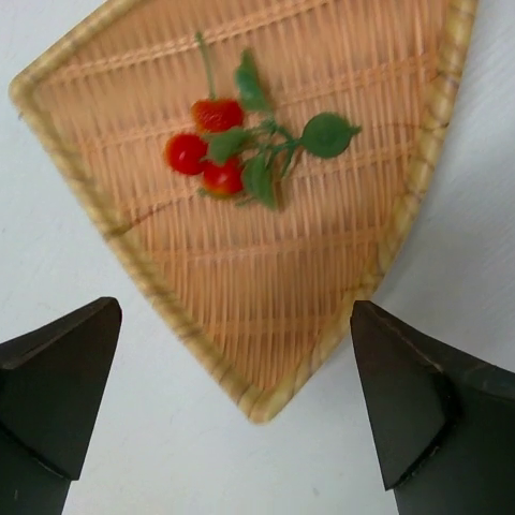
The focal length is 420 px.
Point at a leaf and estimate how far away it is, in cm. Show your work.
Location: (328, 133)
Edges: (307, 123), (347, 148)
Span in the image = √((347 - 307)² + (148 - 123)²) = 47 px
Physical span ≈ 2.4 cm
Distance from the camera = focal length × physical span / span in the image = 420 × 2.4 / 47 = 21.4 cm
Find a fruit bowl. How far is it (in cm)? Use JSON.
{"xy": [254, 284], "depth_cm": 23.6}
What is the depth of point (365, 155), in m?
0.203
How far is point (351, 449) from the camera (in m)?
0.275
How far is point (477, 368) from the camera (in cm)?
8.4
